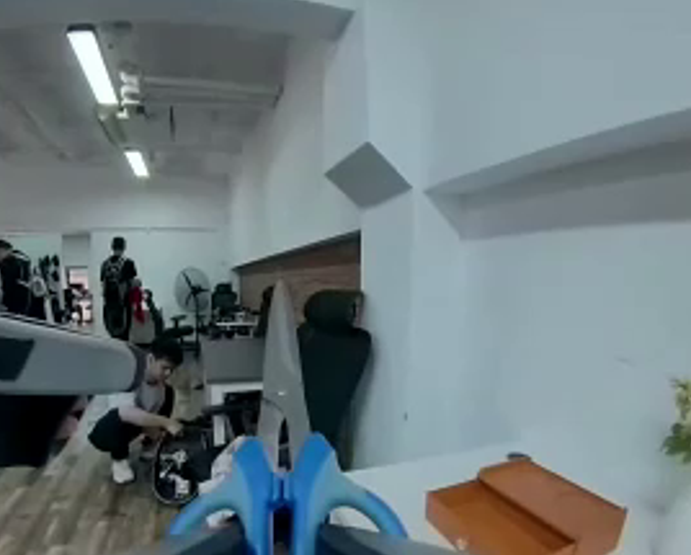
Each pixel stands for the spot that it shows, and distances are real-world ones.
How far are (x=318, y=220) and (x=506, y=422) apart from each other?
169.7 centimetres

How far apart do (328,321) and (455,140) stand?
2.844ft

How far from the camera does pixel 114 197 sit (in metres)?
4.921

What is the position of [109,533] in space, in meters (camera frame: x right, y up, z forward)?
(-1.123, -1.212, 1.404)

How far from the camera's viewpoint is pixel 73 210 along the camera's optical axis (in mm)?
4709

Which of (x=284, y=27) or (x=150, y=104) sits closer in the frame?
(x=284, y=27)

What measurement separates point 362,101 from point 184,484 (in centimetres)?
185.7

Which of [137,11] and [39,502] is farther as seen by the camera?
[39,502]

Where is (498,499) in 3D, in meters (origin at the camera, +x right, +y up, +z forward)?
(0.300, -0.404, 0.643)

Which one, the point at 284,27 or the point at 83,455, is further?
the point at 83,455

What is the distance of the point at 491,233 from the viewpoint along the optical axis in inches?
47.15

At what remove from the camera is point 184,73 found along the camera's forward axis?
133.76 inches

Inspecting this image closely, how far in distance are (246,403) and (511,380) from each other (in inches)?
44.97

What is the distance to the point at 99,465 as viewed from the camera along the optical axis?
2050 millimetres

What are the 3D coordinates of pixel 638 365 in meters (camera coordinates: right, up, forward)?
(0.635, -0.166, 0.739)

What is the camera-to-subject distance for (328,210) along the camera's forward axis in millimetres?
2275

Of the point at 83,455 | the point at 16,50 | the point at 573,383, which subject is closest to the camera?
the point at 573,383

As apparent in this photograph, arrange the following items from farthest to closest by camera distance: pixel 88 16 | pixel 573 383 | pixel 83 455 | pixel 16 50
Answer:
1. pixel 16 50
2. pixel 83 455
3. pixel 88 16
4. pixel 573 383

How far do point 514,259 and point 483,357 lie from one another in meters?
0.322

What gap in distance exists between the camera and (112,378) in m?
0.159

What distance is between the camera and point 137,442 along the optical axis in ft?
7.067

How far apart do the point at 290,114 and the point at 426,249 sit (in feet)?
7.511

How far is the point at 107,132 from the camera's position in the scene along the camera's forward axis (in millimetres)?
3722
